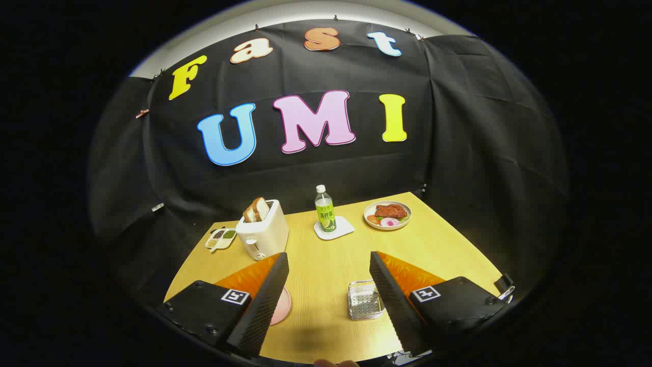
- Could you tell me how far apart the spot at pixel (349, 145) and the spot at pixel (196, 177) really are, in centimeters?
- Around 87.8 cm, point to point.
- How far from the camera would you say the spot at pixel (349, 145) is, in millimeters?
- About 772 mm from the camera.
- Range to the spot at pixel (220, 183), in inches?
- Close to 30.3 in.
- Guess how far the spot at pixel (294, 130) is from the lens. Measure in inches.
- Its depth is about 27.7 in.
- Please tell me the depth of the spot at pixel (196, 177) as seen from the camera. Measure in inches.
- It's about 28.7 in away.
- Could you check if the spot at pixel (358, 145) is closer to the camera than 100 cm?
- Yes
